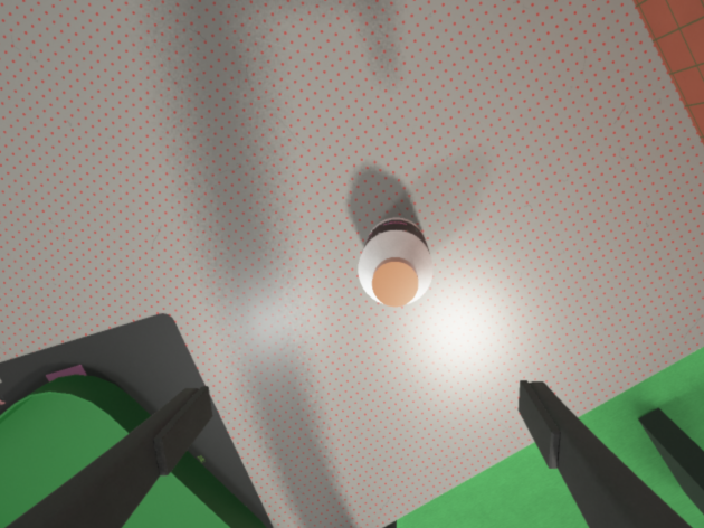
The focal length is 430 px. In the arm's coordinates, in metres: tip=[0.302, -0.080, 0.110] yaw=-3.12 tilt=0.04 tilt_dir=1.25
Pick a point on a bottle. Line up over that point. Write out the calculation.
Bottle: pixel (396, 263)
Going straight down, the gripper lands at: (383, 271)
Offset right in the image ≈ 0.008 m
Offset up in the image ≈ 0.005 m
Image right, in the arm's axes = (cos(yaw), sin(yaw)) = (cos(-3.12), sin(-3.12)) = (-1.000, -0.022)
Image up, in the arm's axes = (-sin(yaw), cos(yaw)) = (0.022, -1.000)
Move = offset right * image right + offset up * image up = 0.008 * (-1.000, -0.022) + 0.005 * (0.022, -1.000) = (-0.008, -0.005) m
New position = tip + move = (0.302, -0.080) + (-0.008, -0.005) = (0.294, -0.085) m
Distance to move = sqrt((-0.008)^2 + (-0.005)^2) = 0.009 m
Lined up before the move (within 0.02 m)? 0.009 < 0.02, so yes
